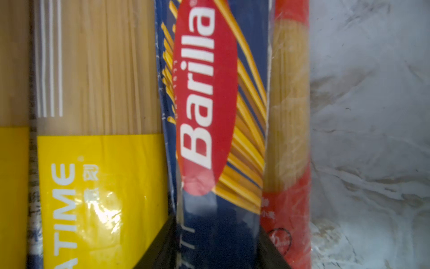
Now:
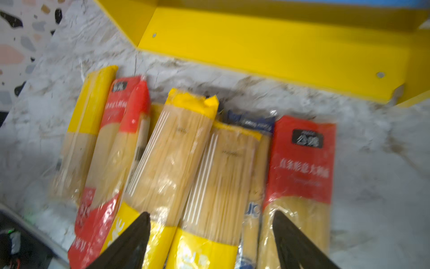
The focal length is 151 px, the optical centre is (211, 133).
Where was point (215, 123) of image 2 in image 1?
out of view
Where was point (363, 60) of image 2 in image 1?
out of view
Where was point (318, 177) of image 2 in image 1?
out of view
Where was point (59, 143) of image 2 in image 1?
out of view
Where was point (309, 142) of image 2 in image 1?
out of view
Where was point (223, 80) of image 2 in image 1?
out of view
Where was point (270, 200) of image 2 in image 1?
hidden
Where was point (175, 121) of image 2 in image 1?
out of view
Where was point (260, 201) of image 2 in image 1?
hidden
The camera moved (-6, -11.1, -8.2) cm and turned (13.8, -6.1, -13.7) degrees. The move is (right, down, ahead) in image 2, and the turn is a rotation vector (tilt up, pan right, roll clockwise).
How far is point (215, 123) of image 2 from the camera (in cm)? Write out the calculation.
Match in image 1: out of view, so can't triangulate
Depth ≈ 21.3 cm
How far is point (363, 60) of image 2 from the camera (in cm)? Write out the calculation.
Match in image 1: out of view, so can't triangulate
Depth ≈ 23.6 cm
